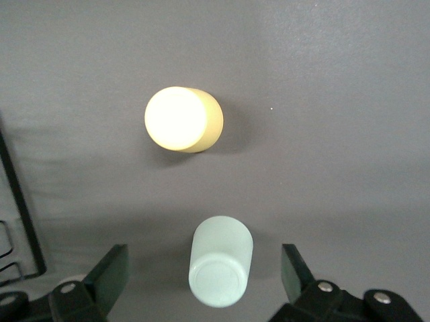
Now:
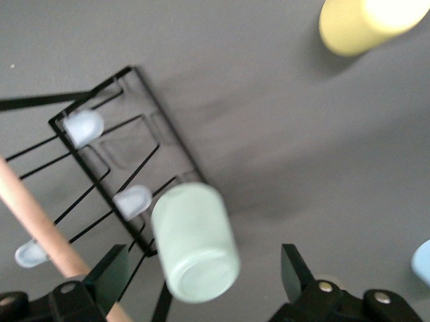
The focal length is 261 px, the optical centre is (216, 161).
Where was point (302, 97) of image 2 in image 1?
[137, 177]
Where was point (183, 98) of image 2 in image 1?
[30, 150]
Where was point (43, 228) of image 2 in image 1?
out of view
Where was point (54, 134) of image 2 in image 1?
out of view
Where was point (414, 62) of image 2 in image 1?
[243, 172]
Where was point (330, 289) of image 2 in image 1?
on the gripper
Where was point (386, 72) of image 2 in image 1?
[217, 175]
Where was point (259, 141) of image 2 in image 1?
[93, 207]
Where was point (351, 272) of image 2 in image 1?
out of view
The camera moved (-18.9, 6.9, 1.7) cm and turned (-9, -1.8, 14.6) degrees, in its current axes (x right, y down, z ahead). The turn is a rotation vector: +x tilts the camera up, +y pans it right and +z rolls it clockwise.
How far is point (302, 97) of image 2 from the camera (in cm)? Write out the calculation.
Same point in image 1: (137, 177)
Lens distortion: small
Corrected for the turn = (137, 177) rotated by (9, 1.8, -14.6) degrees = (147, 155)
Disparity in x = 147 - 302 = -155 px
Pixels from centre = 147 - 216 = -69 px
Depth = (focal length * move right - pixels from centre * move ahead) / disparity = (261 * (-18.9) - (-69) * 1.7) / (-155) = (-4932.9 - (-117.3)) / (-155) = -4815.6 / (-155) = 31.1 cm
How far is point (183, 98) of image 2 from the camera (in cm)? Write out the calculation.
Same point in image 1: (30, 150)
Lens distortion: small
Corrected for the turn = (30, 150) rotated by (9, 1.8, -14.6) degrees = (39, 155)
Disparity in x = 39 - 183 = -144 px
Pixels from centre = 39 - 216 = -177 px
Depth = (focal length * move right - pixels from centre * move ahead) / disparity = (261 * (-18.9) - (-177) * 1.7) / (-144) = (-4932.9 - (-300.9)) / (-144) = -4632 / (-144) = 32.2 cm
